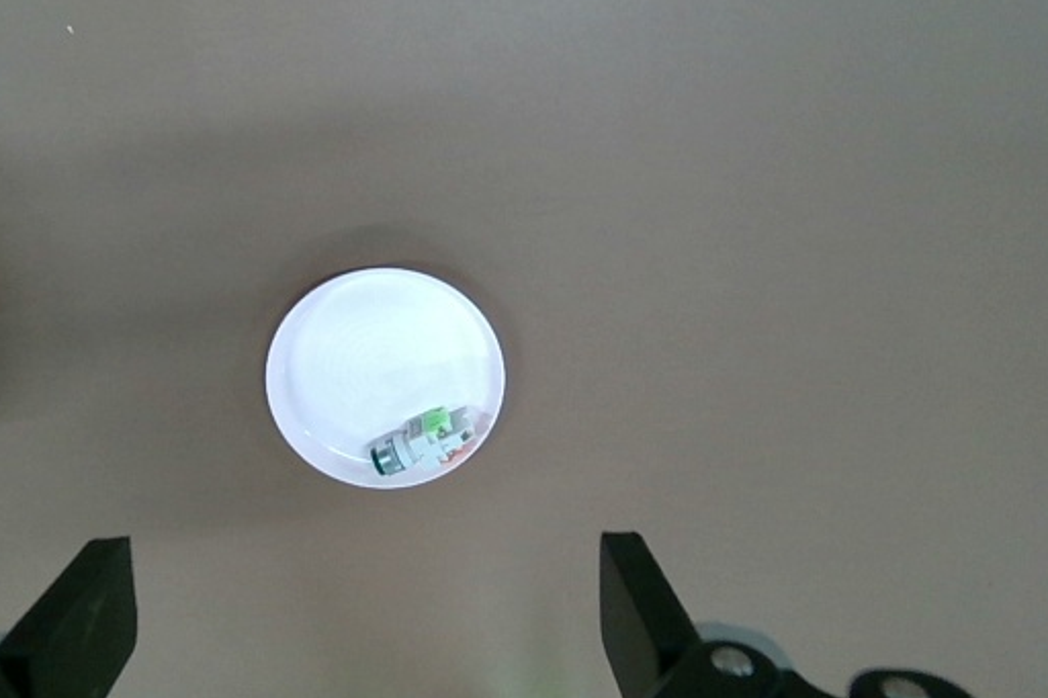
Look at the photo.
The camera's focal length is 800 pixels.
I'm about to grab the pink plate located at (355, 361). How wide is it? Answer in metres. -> around 0.184 metres
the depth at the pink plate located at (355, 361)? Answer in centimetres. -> around 62.2 centimetres
